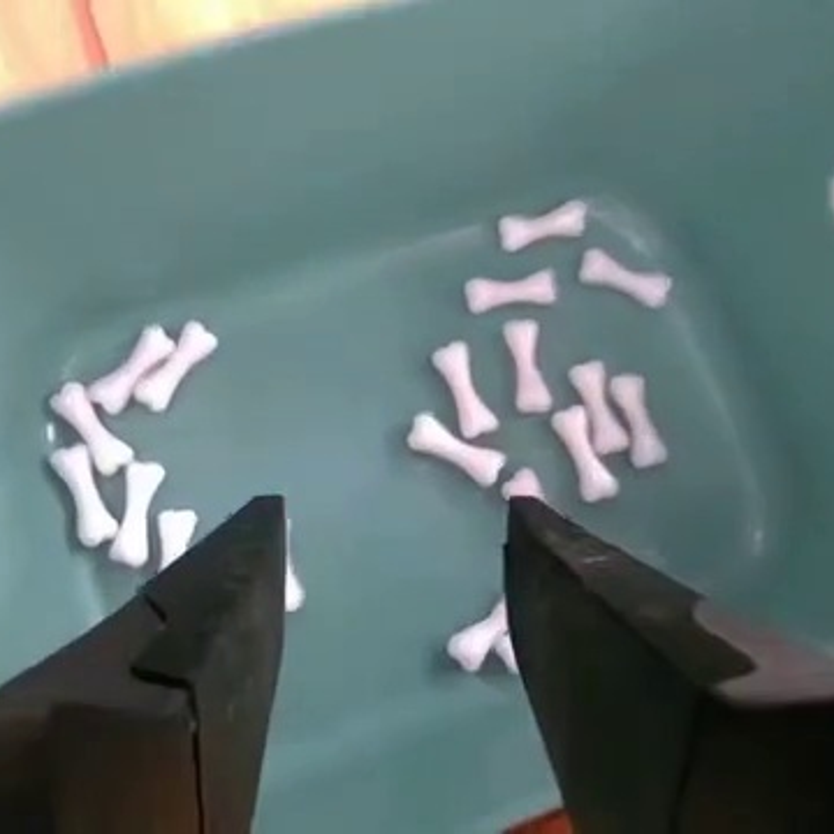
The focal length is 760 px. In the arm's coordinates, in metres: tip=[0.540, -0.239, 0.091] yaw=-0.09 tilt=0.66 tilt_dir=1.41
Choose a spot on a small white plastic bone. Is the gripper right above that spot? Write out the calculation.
Small white plastic bone: at (603, 274)
Going straight down, the gripper lands at: (362, 588)
Offset right in the image: about 0.065 m
Offset up in the image: about 0.083 m
Image right, in the arm's axes = (cos(yaw), sin(yaw)) = (cos(-0.09), sin(-0.09)) = (0.996, -0.090)
Image up, in the arm's axes = (-sin(yaw), cos(yaw)) = (0.090, 0.996)
Move = offset right * image right + offset up * image up = 0.065 * (0.996, -0.090) + 0.083 * (0.090, 0.996) = (0.072, 0.077) m
Goal = tip + move = (0.540, -0.239) + (0.072, 0.077) = (0.612, -0.162) m
Distance to move = sqrt(0.072^2 + 0.077^2) = 0.105 m
Lined up (within 0.02 m)? 0.105 >= 0.02, so no
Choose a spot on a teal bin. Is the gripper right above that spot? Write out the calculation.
Teal bin: at (258, 186)
Going straight down, the gripper lands at: (362, 588)
Offset right in the image: about -0.026 m
Offset up in the image: about 0.082 m
Image right, in the arm's axes = (cos(yaw), sin(yaw)) = (cos(-0.09), sin(-0.09)) = (0.996, -0.090)
Image up, in the arm's axes = (-sin(yaw), cos(yaw)) = (0.090, 0.996)
Move = offset right * image right + offset up * image up = -0.026 * (0.996, -0.090) + 0.082 * (0.090, 0.996) = (-0.019, 0.084) m
Goal = tip + move = (0.540, -0.239) + (-0.019, 0.084) = (0.521, -0.155) m
Distance to move = sqrt((-0.019)^2 + 0.084^2) = 0.086 m
Lined up (within 0.02 m)? 0.086 >= 0.02, so no
